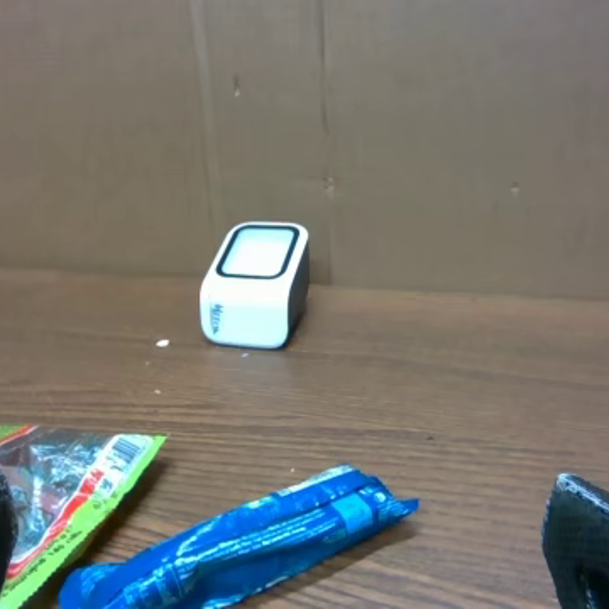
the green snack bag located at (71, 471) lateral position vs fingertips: left by 0.131 meters
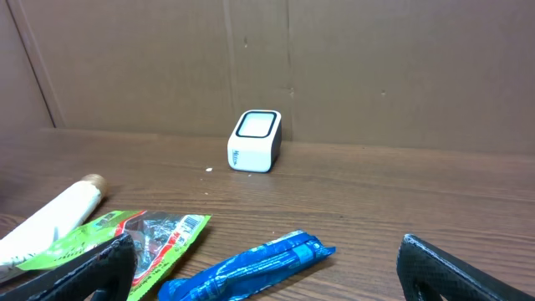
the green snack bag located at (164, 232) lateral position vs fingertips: left by 0.131 meters
